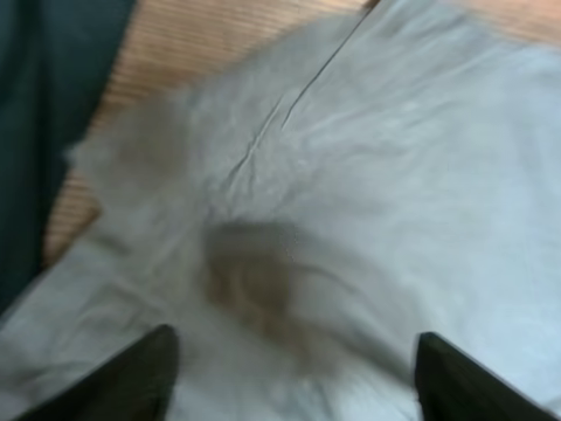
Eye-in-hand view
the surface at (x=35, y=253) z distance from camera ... 178mm
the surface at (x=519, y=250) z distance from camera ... 202mm
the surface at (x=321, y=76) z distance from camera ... 177mm
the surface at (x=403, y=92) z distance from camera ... 181mm
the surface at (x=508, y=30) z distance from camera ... 179mm
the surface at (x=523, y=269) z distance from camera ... 204mm
